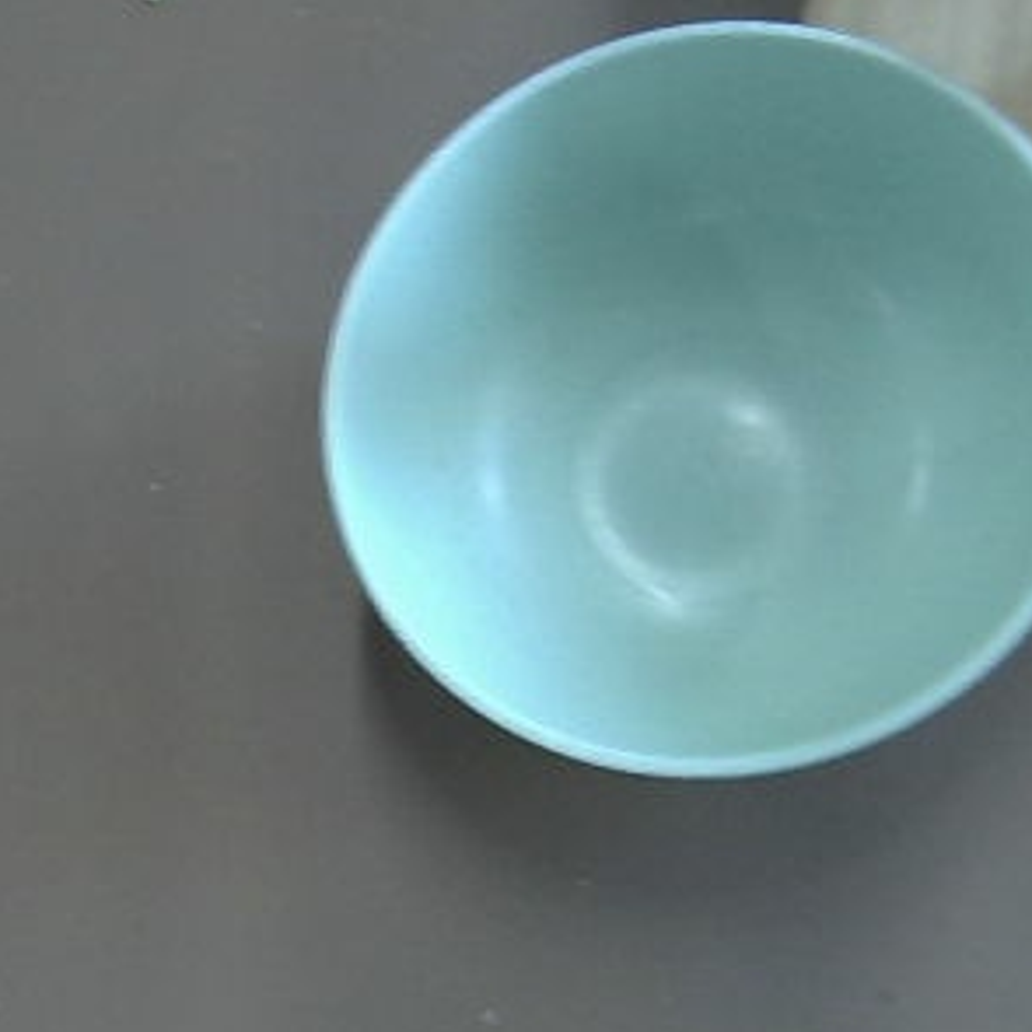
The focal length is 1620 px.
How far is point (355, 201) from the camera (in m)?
0.356
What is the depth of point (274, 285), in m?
0.358
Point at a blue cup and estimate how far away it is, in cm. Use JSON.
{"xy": [729, 393], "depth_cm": 32.4}
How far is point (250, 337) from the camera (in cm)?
35.8
